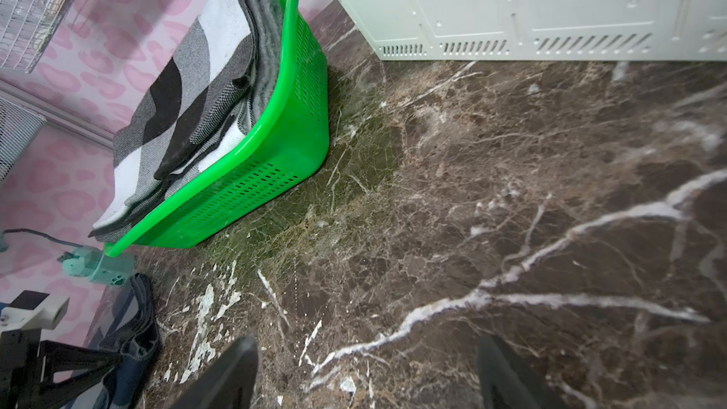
Relative to my gripper, is the green basket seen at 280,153 on the left or the right? Answer: left
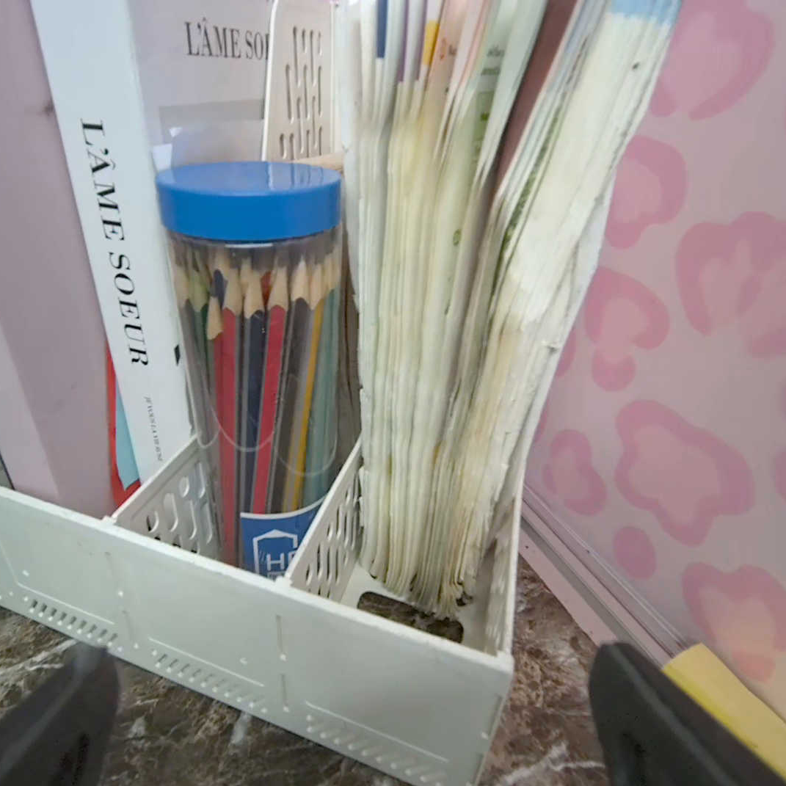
Relative to my gripper, is the white file organiser seen at 394,694 on the left or the right? Answer: right
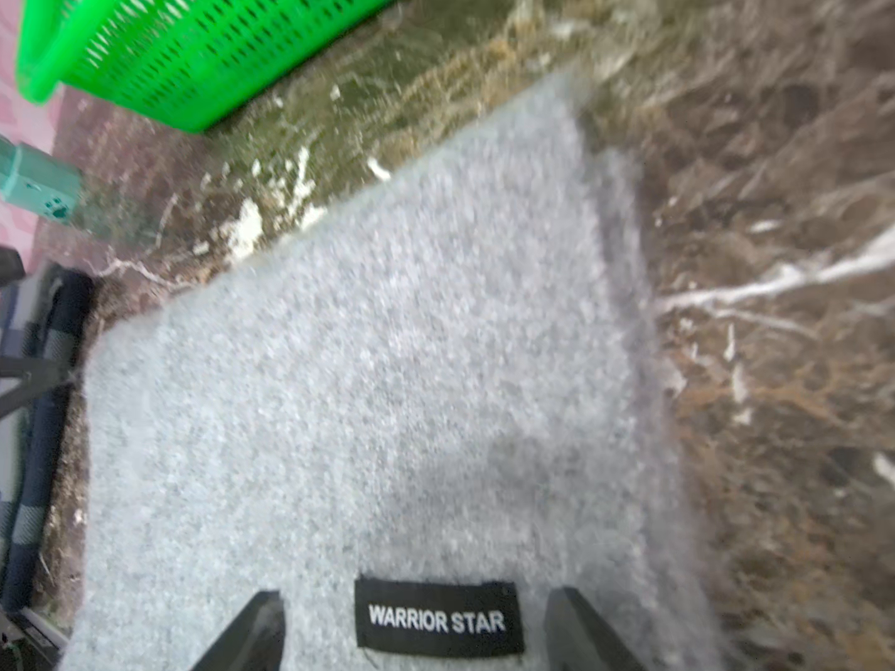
Relative to my gripper, is the green basket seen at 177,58 on the left or the right? Answer: left
